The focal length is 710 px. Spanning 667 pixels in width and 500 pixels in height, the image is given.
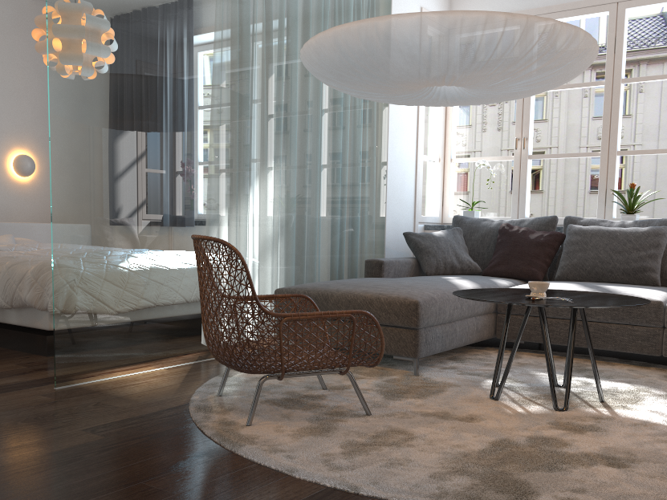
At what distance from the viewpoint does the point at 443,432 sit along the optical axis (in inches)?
102

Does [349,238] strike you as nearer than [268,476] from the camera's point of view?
No

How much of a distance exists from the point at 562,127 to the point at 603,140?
5940cm

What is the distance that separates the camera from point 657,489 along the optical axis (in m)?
2.03

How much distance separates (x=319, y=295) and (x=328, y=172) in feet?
3.97

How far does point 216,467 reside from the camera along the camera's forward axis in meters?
2.18

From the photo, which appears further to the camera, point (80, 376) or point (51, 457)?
point (80, 376)

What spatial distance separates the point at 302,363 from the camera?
2.66 metres

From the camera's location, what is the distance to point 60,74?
126 inches

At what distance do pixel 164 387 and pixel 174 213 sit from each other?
0.96 m

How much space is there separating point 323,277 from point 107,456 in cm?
274

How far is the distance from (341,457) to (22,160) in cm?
529

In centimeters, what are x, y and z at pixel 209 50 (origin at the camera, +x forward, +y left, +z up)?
(395, 67, 108)

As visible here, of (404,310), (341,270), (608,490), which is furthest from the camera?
(341,270)

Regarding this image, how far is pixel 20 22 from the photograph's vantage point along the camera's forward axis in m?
6.57

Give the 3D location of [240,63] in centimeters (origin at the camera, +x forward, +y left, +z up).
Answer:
(415, 53, 106)

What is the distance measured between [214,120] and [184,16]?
55 cm

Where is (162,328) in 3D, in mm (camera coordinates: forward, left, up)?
(3710, 899, -414)

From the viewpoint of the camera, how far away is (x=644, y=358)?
434cm

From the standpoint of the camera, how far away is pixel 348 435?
253cm

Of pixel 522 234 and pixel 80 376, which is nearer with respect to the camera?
pixel 80 376

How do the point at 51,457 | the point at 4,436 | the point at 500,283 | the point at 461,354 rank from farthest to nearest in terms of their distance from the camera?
1. the point at 500,283
2. the point at 461,354
3. the point at 4,436
4. the point at 51,457

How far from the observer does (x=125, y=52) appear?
11.5 ft
